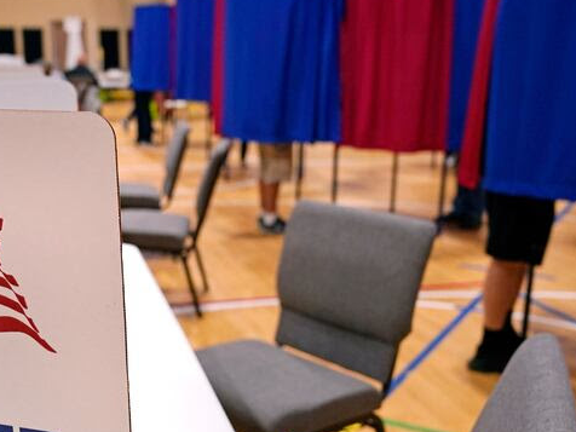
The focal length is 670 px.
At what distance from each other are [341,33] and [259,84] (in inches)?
25.6

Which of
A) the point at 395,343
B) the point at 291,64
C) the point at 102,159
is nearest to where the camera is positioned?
the point at 102,159

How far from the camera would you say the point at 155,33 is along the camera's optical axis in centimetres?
832

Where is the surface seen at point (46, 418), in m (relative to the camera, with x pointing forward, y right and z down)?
(0.67, -0.25, 0.21)

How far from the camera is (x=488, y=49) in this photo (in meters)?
2.43

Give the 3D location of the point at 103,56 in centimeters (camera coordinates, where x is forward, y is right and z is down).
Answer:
(1572, -434, -375)

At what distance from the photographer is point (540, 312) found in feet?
11.8

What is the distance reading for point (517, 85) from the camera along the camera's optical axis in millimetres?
2306

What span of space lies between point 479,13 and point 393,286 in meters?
2.98

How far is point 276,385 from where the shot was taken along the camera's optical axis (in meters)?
1.81

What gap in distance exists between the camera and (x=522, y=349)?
3.60 ft

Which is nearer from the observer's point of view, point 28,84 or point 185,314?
point 28,84

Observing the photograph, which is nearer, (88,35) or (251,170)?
(251,170)

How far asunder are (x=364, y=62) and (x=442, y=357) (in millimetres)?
2138

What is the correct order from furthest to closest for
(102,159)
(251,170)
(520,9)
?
(251,170) > (520,9) > (102,159)

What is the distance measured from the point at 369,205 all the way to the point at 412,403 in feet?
11.4

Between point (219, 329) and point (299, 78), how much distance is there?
1.92 metres

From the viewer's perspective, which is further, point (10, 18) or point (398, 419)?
point (10, 18)

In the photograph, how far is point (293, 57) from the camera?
437cm

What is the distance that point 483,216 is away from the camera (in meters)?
5.61

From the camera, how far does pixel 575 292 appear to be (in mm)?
3937

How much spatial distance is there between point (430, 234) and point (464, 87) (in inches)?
109

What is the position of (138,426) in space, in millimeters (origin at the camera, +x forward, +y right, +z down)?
(1051, -237, 334)
